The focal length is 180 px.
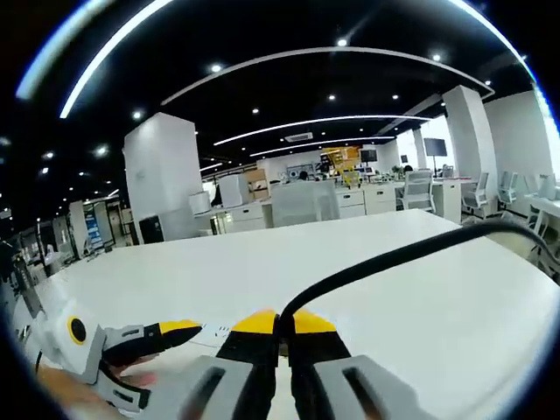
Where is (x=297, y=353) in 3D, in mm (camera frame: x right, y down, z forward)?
(7, 62, 71)

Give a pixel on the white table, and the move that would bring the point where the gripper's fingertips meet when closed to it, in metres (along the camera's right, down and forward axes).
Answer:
[262, 262], offset (-0.063, 0.049, 0.336)

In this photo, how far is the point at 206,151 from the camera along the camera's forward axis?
4867 mm

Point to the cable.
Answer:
[411, 252]

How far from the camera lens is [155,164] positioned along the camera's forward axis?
2.182m

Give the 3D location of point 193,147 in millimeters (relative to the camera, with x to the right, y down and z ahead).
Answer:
(-1670, -1404, 2968)

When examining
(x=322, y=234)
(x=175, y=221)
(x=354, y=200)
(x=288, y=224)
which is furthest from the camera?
(x=175, y=221)

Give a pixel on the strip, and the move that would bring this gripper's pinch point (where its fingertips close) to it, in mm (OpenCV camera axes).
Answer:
[215, 332], offset (-111, 108, 97)

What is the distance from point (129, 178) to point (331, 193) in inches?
125.12

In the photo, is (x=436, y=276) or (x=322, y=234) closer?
(x=436, y=276)

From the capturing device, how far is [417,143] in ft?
15.060

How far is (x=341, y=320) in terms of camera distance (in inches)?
8.57

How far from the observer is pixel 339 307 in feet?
0.805

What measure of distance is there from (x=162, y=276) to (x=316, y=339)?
0.540 m

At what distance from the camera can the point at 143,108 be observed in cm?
192.4

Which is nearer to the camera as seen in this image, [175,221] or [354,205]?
[354,205]

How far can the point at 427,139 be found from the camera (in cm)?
243.8

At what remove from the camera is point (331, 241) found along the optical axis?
1.749 feet

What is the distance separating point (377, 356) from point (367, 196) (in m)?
2.061

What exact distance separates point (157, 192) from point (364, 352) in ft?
9.655
